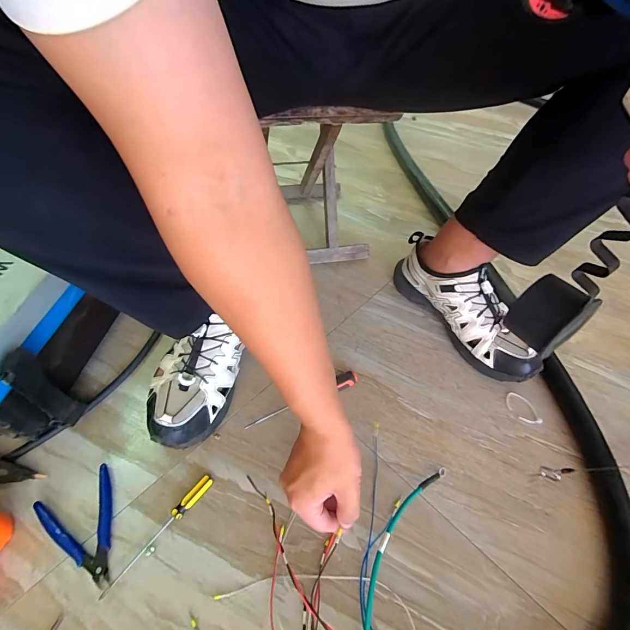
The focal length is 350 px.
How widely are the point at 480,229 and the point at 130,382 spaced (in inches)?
20.85

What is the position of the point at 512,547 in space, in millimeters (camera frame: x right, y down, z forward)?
(224, 264, 398)

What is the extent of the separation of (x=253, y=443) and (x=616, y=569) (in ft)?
1.411

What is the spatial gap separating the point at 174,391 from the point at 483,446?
41.2cm

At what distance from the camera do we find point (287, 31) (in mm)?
306

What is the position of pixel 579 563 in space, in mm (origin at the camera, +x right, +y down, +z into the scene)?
(296, 278, 391)

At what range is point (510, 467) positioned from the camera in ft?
1.482

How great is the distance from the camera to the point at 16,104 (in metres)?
0.189

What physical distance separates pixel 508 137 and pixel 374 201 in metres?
0.536

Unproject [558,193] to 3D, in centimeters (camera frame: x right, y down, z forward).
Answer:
(27.2, -13.6, 39.1)

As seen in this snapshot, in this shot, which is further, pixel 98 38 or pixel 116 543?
pixel 116 543

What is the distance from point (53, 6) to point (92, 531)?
47.1cm

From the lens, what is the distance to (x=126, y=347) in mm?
542

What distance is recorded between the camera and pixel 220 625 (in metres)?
0.350

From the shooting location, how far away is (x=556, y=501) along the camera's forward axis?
16.92 inches

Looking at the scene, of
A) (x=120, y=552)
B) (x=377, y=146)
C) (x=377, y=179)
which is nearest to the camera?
(x=120, y=552)

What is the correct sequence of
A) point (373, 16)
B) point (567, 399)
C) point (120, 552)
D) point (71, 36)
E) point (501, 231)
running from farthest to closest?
point (567, 399)
point (501, 231)
point (120, 552)
point (373, 16)
point (71, 36)

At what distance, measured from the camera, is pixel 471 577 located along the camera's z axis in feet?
1.250

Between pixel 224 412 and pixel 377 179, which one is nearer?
pixel 224 412

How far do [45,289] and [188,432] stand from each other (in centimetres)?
24.2

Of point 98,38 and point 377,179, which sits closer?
point 98,38

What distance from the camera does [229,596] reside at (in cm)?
36.3

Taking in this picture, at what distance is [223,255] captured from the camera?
234 millimetres
